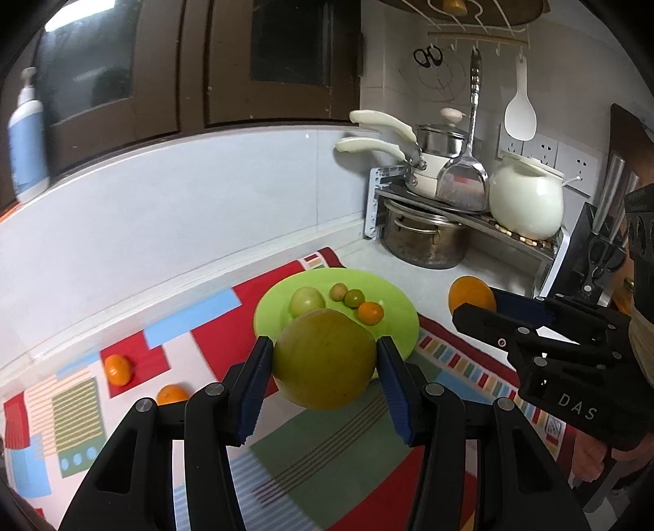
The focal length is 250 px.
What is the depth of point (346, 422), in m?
0.223
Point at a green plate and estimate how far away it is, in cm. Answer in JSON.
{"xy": [398, 323], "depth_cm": 32.9}
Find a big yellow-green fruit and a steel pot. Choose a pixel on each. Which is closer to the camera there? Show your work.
Big yellow-green fruit: at (323, 356), depth ≈ 9.8 cm
Steel pot: at (421, 238), depth ≈ 44.0 cm
Compare the depths: 9.8 < 44.0
Closer: big yellow-green fruit
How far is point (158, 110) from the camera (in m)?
0.244
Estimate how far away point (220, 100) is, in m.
0.299
